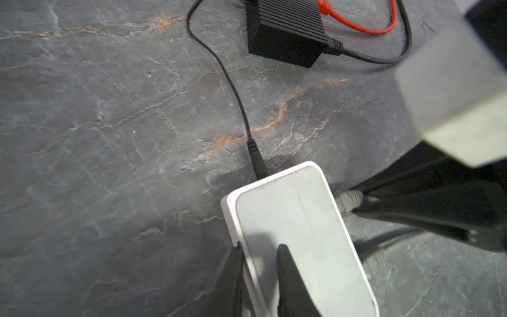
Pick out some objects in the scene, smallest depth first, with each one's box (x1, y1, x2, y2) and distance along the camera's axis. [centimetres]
1. white rectangular device: [221, 162, 379, 317], 10.9 cm
2. black power cable: [186, 0, 269, 180], 12.1 cm
3. gray cable: [362, 231, 431, 279], 13.2 cm
4. black power adapter: [246, 0, 412, 68], 14.6 cm
5. black power cable: [323, 0, 412, 64], 18.0 cm

